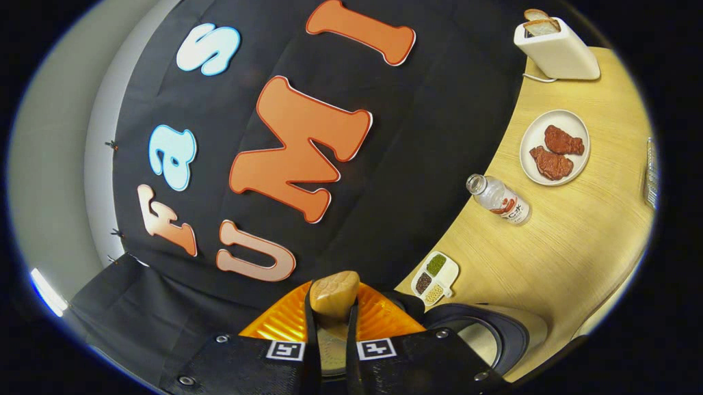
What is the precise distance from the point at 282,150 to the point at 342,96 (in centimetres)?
22.2

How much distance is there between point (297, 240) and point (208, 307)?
0.626m

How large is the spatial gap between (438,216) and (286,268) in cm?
56.4

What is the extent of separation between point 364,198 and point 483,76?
22.16 inches

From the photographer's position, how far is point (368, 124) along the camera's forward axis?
20.84 inches

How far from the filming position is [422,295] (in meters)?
0.544

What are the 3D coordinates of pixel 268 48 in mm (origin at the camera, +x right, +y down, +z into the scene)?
(-211, -451, 422)

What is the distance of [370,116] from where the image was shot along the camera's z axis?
522mm

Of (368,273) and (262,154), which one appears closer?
(262,154)

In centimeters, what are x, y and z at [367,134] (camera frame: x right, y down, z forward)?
(4.4, -18.1, 54.1)

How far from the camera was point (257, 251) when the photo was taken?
0.703 m

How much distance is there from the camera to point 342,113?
51.3 cm

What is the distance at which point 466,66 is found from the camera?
0.457m

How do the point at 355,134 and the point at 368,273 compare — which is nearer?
the point at 355,134

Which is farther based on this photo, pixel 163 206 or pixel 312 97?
pixel 163 206

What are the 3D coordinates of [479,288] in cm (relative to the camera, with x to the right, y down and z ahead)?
(29.8, 24.0, 39.8)

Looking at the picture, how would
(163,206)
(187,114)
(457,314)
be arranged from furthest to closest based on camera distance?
(163,206) > (187,114) > (457,314)

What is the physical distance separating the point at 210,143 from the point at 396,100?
0.540m

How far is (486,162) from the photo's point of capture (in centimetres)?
58.7

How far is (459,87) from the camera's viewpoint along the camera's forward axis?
0.487 meters

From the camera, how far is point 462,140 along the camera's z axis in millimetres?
556

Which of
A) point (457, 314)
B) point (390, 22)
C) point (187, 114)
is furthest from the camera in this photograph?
point (187, 114)

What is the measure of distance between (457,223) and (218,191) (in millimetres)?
740
